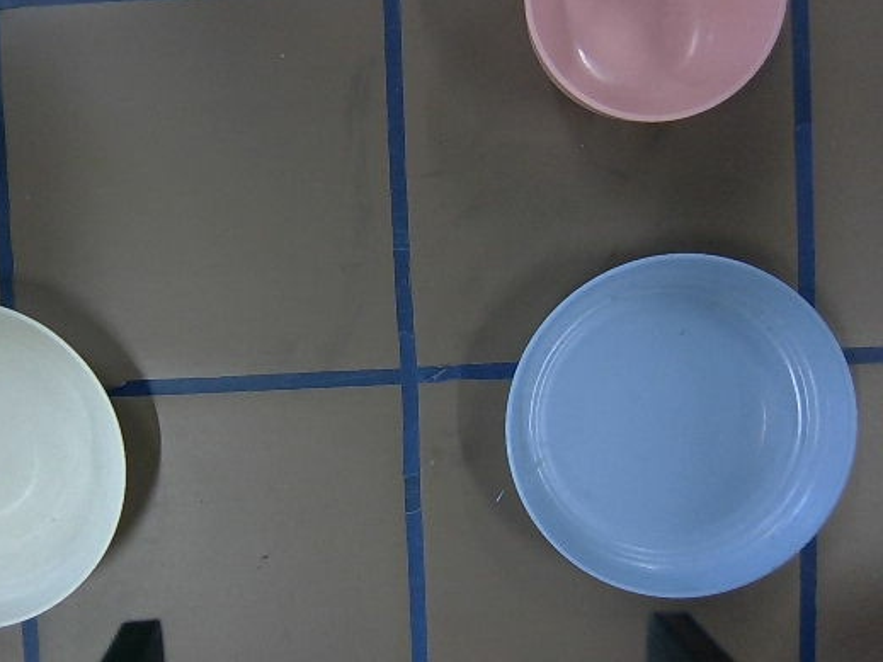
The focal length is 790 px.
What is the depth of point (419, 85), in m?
0.476
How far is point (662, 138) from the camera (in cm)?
47.1
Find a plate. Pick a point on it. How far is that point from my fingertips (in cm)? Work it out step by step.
Where the fingertips would meet: at (400, 633), depth ≈ 16.0 cm
Plate: at (681, 421), depth ≈ 47.7 cm
Ahead = object depth - fingertip depth = 47.7 - 16.0 = 31.7 cm
Right of the fingertips ≈ 19.3 cm
Down from the fingertips ≈ -1.4 cm
Straight-line distance = sqrt(ahead^2 + right^2 + down^2) = sqrt(31.7^2 + 19.3^2 + (-1.4)^2) = 37.1 cm
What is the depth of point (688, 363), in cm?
47.4
